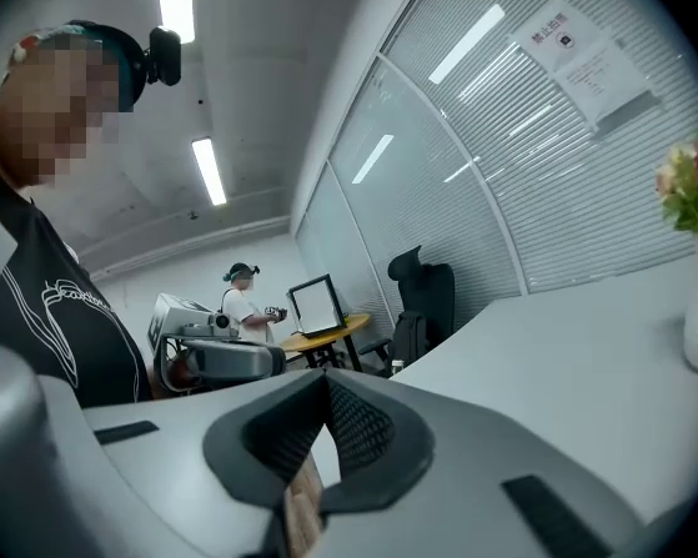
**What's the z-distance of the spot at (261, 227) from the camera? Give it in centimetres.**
355.4 centimetres

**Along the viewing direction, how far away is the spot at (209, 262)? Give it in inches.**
128.4 inches

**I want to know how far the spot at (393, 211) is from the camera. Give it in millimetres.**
1341 millimetres

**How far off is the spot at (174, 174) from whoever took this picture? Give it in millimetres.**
2193 millimetres

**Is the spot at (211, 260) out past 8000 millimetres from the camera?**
no

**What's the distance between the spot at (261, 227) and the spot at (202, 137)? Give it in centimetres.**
227.8 centimetres

